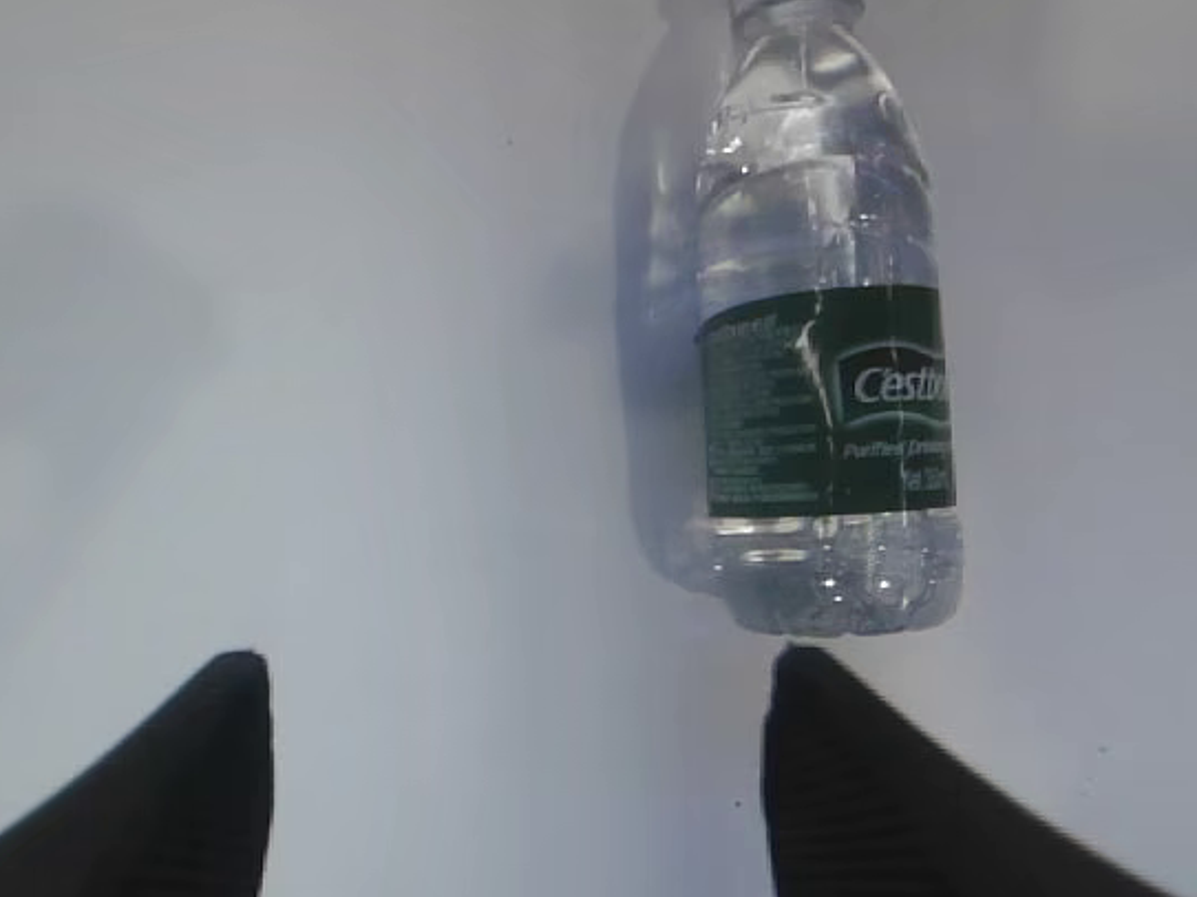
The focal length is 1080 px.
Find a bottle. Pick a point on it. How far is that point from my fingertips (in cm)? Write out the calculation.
Where the fingertips would meet: at (517, 727), depth ≈ 12.0 cm
Bottle: at (833, 520), depth ≈ 25.7 cm
Forward = object depth - fingertip depth = 25.7 - 12.0 = 13.7 cm
Right of the fingertips ≈ 7.7 cm
Down from the fingertips ≈ -1.3 cm
Straight-line distance = √(forward² + right² + down²) = √(13.7² + 7.7² + (-1.3)²) = 15.8 cm
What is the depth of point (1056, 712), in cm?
31.6
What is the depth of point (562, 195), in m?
0.311
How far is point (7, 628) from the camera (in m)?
0.297
